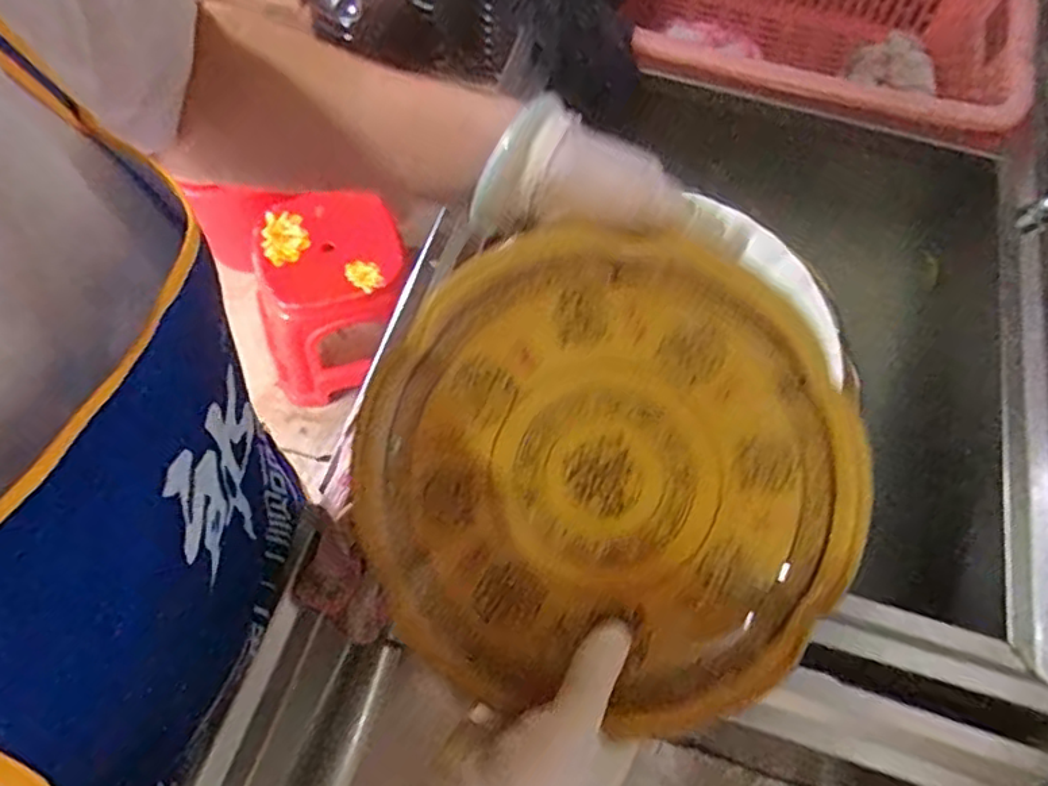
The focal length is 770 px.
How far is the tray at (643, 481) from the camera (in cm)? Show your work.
Edges: (351, 481), (872, 481)
Physical size ≈ 26.5 cm
Size in the image = 872 − 351 = 521 px
Distance from the camera = focal length × physical size ÷ size in the image = 770 × 26.5 ÷ 521 = 39.2 cm
